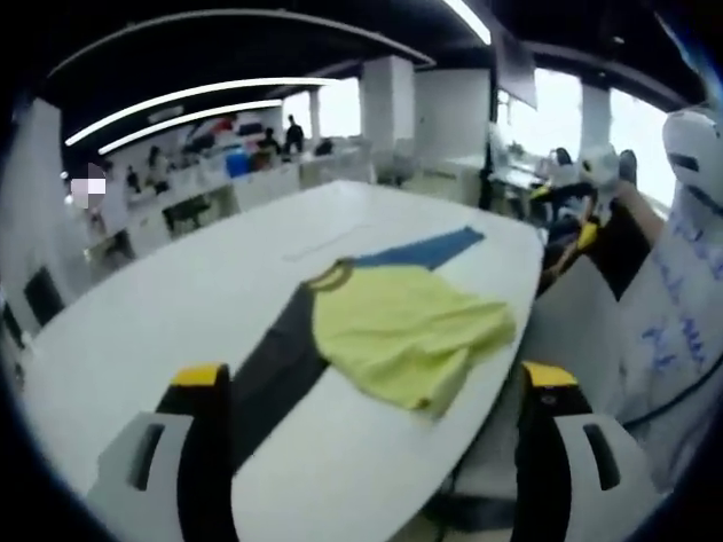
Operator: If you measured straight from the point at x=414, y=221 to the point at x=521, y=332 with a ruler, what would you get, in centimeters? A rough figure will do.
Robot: 56
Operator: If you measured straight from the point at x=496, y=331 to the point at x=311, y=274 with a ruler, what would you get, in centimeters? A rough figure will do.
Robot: 43
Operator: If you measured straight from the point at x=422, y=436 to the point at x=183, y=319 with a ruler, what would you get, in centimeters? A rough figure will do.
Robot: 54
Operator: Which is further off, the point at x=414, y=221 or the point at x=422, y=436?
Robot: point at x=414, y=221
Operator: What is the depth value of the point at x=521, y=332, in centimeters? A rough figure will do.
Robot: 38
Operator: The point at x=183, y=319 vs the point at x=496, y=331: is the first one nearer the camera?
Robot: No.
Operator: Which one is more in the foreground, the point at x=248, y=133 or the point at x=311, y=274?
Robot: point at x=311, y=274
